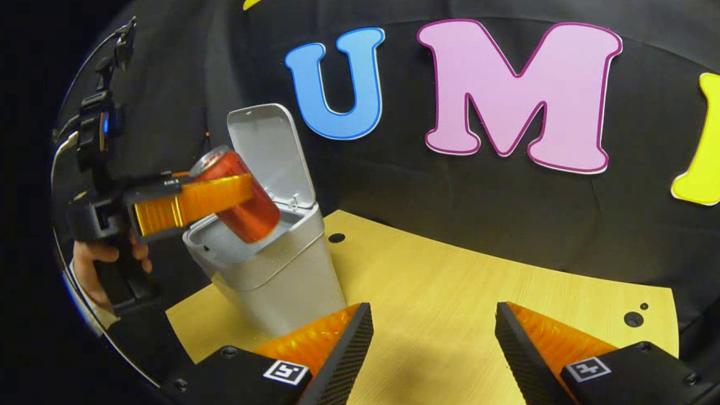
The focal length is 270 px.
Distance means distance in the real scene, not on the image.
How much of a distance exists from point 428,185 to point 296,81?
1.661 feet

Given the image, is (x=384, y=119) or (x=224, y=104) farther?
(x=224, y=104)

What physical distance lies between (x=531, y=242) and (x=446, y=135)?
0.345 metres

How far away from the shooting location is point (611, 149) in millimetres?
282

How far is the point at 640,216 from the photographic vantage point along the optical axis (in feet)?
0.930

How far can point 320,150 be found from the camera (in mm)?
770

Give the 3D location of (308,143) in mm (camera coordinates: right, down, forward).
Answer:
(-169, -205, 789)

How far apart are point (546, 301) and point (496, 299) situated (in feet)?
0.403

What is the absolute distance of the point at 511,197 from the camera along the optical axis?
474 millimetres

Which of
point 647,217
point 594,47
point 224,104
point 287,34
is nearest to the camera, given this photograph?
point 594,47

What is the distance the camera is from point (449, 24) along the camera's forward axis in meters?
0.356

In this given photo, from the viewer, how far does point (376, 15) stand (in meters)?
0.431

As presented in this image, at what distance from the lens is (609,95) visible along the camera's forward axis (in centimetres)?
24.0

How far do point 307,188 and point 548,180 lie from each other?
445 mm

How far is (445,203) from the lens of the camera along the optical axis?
0.598 m

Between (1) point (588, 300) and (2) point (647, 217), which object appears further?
(1) point (588, 300)

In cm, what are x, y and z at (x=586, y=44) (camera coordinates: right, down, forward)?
(33.8, -29.9, 21.9)
